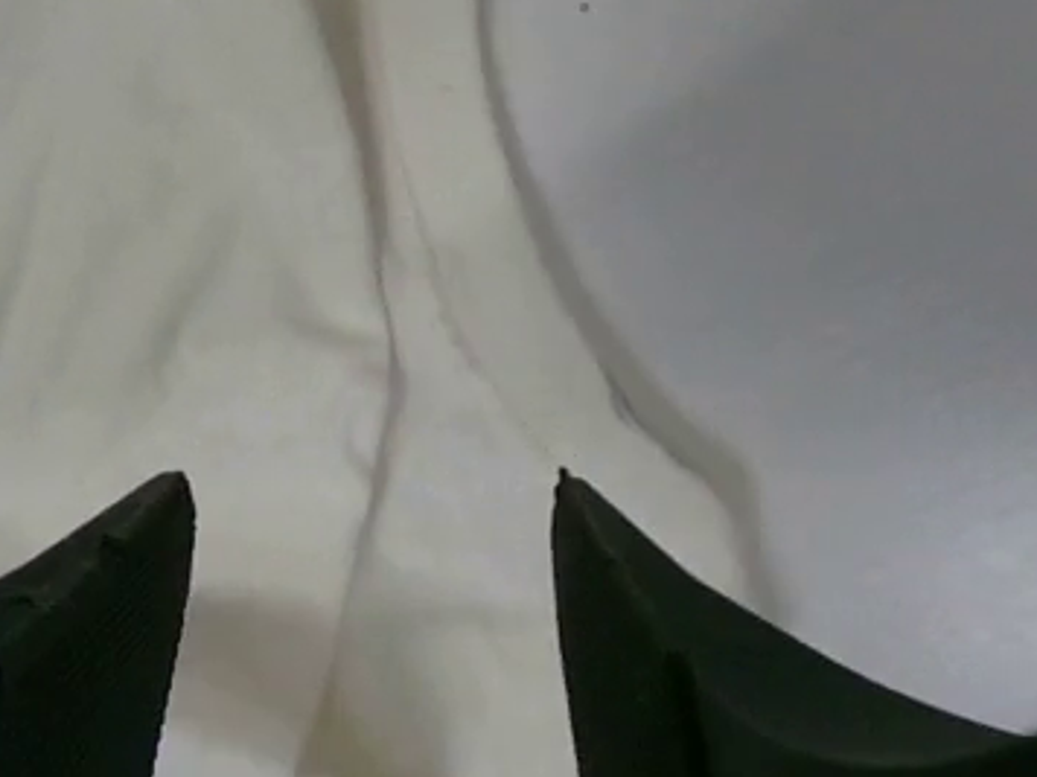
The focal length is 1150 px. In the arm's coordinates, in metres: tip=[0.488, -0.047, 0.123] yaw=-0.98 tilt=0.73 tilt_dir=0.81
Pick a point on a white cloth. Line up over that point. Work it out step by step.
White cloth: pixel (164, 205)
Where the gripper would land: (479, 370)
Error right in the image ≈ -0.069 m
Error up in the image ≈ 0.035 m
Image right, in the arm's axes = (cos(yaw), sin(yaw)) = (cos(-0.98), sin(-0.98)) = (0.557, -0.830)
Image up, in the arm's axes = (-sin(yaw), cos(yaw)) = (0.830, 0.557)
Move = error right × image right + error up × image up = -0.069 × (0.557, -0.830) + 0.035 × (0.830, 0.557) = (-0.009, 0.077) m
Goal = tip + move = (0.488, -0.047) + (-0.009, 0.077) = (0.479, 0.030) m
Distance to move = √((-0.009)² + 0.077²) = 0.078 m
Lined up already (within 0.02 m)? 0.078 ≥ 0.02, so no
